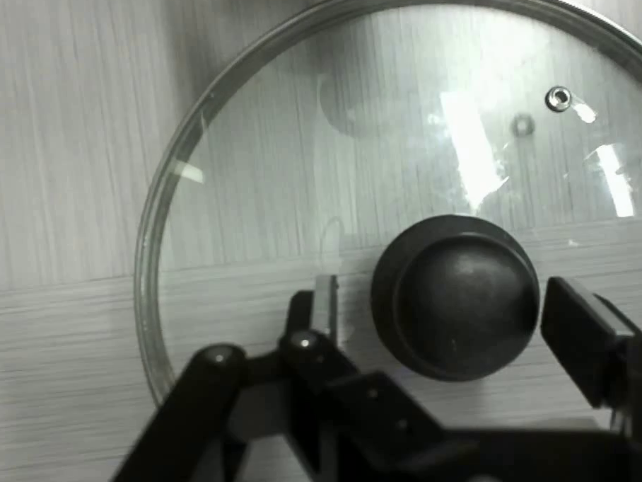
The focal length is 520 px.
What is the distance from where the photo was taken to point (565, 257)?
0.211m

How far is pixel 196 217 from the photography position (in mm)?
225

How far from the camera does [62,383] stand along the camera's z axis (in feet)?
0.766

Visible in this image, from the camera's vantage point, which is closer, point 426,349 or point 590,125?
point 426,349

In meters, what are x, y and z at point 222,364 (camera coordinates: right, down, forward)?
(-0.021, 0.026, 0.112)

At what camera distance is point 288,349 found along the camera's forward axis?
0.120 meters

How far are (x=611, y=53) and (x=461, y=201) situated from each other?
8.5cm

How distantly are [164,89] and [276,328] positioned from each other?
11.3cm

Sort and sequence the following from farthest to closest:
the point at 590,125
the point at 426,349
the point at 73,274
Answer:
the point at 73,274
the point at 590,125
the point at 426,349

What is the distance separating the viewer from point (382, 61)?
216 millimetres

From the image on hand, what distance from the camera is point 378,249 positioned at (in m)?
0.218

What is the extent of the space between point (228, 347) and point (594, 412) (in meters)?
0.172

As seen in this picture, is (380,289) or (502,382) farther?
(502,382)

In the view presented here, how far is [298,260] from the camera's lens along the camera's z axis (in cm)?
22.1

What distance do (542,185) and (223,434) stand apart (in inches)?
6.61

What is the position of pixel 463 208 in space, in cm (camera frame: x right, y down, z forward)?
(6.0, -1.4, 21.4)

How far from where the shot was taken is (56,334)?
0.233m

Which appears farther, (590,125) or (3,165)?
(3,165)

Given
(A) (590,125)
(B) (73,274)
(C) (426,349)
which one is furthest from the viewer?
(B) (73,274)

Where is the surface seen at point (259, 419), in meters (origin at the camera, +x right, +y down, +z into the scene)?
(-0.014, 0.040, 0.116)

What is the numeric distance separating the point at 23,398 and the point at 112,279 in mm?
67

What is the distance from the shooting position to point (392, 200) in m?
0.217

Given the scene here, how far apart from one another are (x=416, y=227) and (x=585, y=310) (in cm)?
6.4
